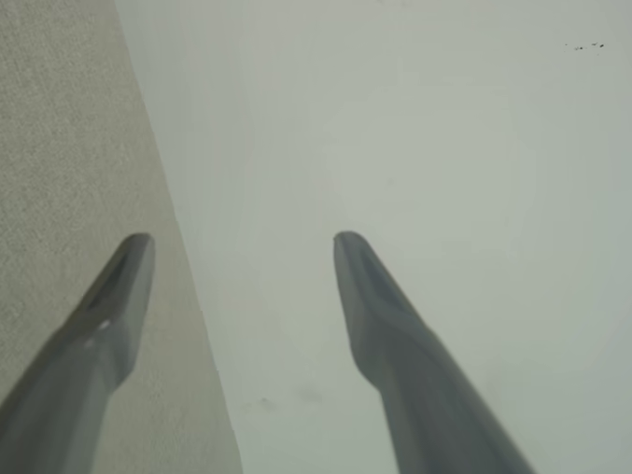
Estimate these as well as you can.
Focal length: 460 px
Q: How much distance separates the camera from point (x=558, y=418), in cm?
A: It's 102.8 cm away.
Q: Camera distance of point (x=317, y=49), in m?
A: 0.579 m, roughly.
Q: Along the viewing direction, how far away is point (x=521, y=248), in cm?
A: Around 77.7 cm.
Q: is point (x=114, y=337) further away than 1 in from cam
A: yes
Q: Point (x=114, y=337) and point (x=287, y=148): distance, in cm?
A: Approximately 59.3 cm.
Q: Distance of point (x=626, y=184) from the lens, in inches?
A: Close to 28.1 in.
